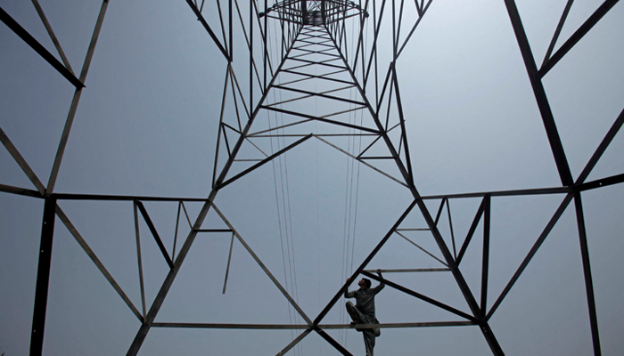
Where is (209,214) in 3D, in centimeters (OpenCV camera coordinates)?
(-433, 155, 1248)

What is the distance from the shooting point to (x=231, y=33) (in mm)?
8133

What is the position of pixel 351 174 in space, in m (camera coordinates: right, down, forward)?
(2.30, -0.18, 17.23)

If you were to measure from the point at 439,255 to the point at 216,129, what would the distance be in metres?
14.9

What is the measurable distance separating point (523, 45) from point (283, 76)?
16.8 m

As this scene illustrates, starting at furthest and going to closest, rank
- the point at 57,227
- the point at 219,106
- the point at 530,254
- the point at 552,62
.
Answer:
the point at 219,106, the point at 57,227, the point at 530,254, the point at 552,62

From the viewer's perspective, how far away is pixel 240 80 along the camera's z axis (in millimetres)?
17078

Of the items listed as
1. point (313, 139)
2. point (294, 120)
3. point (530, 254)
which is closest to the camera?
point (530, 254)

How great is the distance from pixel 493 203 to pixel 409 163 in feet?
34.4

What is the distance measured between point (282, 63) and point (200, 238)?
356 inches

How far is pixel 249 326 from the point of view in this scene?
557cm

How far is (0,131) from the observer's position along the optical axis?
3.15 m

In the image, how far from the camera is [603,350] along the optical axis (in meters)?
12.2

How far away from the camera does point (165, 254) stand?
557 centimetres

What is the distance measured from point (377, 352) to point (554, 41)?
52.8 ft

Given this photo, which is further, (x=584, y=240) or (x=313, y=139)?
(x=313, y=139)

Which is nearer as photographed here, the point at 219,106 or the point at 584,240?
the point at 584,240

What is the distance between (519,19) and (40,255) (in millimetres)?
7139

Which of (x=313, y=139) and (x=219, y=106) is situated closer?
(x=219, y=106)

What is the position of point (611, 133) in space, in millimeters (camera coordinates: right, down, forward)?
(3583, -527, 3549)

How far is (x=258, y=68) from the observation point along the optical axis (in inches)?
774

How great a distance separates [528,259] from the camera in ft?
16.0

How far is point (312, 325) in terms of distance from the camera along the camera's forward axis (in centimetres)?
563
